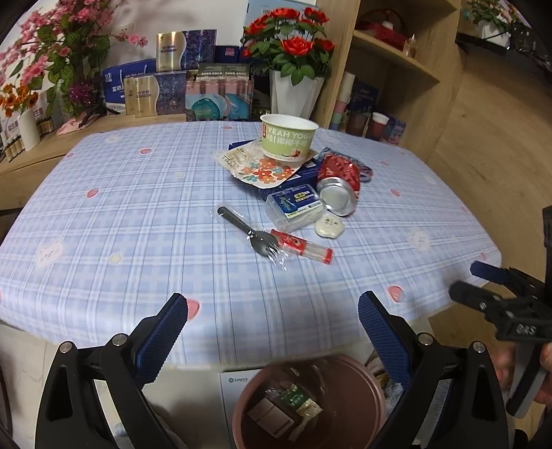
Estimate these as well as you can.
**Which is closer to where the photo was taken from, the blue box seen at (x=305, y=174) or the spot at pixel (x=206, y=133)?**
The blue box seen at (x=305, y=174).

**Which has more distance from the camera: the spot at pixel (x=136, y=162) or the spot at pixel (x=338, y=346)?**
The spot at pixel (x=136, y=162).

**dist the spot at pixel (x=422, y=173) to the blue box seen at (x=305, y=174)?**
52.6 cm.

